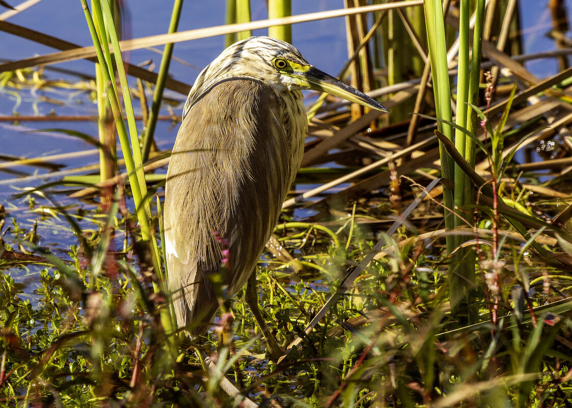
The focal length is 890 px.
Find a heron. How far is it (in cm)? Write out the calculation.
Location: (235, 171)
Edges: (187, 332), (276, 38)
Size in the image = sqrt((276 - 187)^2 + (332 - 38)^2) = 307 px
Physical size: about 23.0 cm
Distance = focal length * physical size / size in the image = 890 * 23.0 / 307 = 66.7 cm
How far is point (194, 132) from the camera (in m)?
0.68
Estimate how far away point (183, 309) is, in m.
0.62
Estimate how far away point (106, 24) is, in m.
0.59
